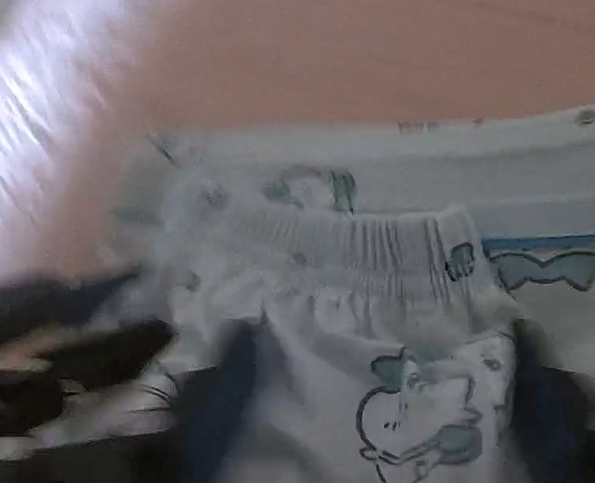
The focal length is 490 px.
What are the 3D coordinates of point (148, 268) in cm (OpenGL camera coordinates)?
(-7.9, -1.5, -25.0)

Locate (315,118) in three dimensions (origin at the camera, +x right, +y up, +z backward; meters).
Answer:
(0.007, 0.056, -0.221)

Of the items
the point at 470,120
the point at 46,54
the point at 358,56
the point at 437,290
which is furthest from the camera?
the point at 46,54

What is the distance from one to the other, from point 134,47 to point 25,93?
0.716 ft

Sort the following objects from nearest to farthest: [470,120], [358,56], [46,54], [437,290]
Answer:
[437,290]
[470,120]
[358,56]
[46,54]

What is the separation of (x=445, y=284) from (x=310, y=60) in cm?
15.1

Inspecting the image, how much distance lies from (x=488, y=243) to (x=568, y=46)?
96mm

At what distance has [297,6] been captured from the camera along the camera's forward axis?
26.0 centimetres

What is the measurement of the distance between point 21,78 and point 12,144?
4.82 inches

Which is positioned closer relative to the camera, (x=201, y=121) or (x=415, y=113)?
(x=415, y=113)

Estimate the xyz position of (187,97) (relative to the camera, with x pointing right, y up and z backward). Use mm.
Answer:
(-70, 86, -287)

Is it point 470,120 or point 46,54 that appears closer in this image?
point 470,120

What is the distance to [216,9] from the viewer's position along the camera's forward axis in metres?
0.310

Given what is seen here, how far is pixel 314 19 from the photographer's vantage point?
0.249 meters

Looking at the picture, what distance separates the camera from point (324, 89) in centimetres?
22.5

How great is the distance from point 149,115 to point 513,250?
0.249 m

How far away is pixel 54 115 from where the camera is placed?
40.3 centimetres

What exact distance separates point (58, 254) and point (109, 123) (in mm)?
100

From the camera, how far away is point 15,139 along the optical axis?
0.445 meters

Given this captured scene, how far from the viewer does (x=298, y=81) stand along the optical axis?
23.7cm

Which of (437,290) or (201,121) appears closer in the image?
(437,290)

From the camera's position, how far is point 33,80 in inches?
18.97

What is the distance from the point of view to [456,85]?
0.185 meters
